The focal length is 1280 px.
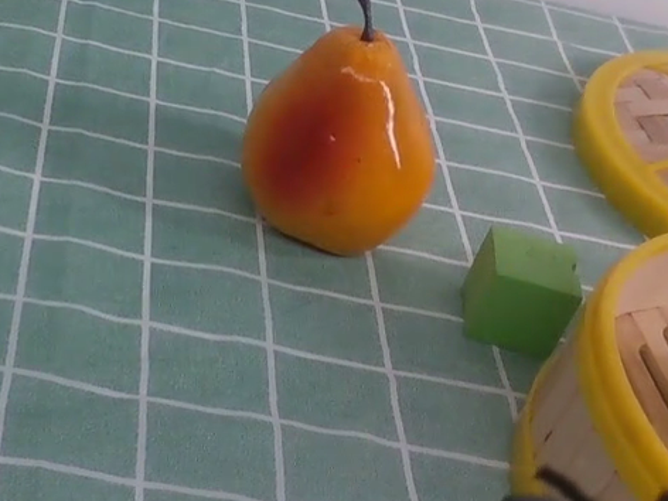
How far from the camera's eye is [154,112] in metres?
0.574

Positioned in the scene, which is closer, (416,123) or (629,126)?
(416,123)

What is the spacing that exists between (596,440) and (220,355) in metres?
0.133

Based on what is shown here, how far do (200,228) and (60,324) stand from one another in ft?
0.302

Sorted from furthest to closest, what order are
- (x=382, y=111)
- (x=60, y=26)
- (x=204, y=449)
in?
(x=60, y=26), (x=382, y=111), (x=204, y=449)

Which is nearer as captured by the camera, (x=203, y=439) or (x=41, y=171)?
(x=203, y=439)

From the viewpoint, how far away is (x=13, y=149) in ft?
1.697

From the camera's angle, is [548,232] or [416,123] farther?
[548,232]

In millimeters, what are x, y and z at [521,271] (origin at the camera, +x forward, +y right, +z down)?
(506, 70, 8)

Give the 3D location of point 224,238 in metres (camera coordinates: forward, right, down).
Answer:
(0.521, -0.044, -0.005)

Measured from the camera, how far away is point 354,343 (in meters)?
0.497

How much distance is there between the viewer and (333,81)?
0.489 m

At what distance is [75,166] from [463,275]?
17.0 centimetres

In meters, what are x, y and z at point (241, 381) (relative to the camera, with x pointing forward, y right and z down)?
(0.458, -0.033, 0.047)

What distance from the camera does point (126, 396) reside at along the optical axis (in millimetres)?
432

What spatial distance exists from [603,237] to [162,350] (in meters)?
0.247

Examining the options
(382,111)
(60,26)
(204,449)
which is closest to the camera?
(204,449)

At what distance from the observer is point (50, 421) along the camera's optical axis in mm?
410

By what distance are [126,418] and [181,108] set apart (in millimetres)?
203

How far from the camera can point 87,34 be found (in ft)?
1.990

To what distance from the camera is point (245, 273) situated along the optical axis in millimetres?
508

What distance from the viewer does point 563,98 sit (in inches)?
28.39

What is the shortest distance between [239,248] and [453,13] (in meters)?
0.296
